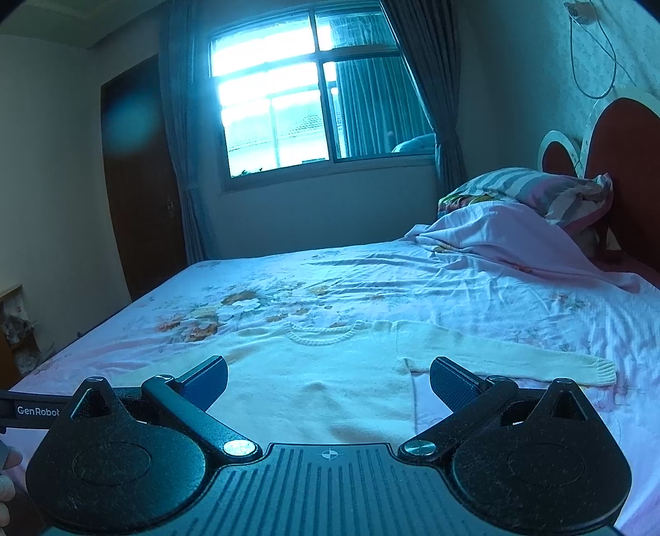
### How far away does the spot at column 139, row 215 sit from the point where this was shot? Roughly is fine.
235 cm

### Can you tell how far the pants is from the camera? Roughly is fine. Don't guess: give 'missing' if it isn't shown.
missing

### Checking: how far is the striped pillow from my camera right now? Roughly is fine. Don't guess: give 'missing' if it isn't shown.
86 cm

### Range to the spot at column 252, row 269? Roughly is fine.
135 cm

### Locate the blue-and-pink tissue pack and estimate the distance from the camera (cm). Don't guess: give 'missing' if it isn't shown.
missing

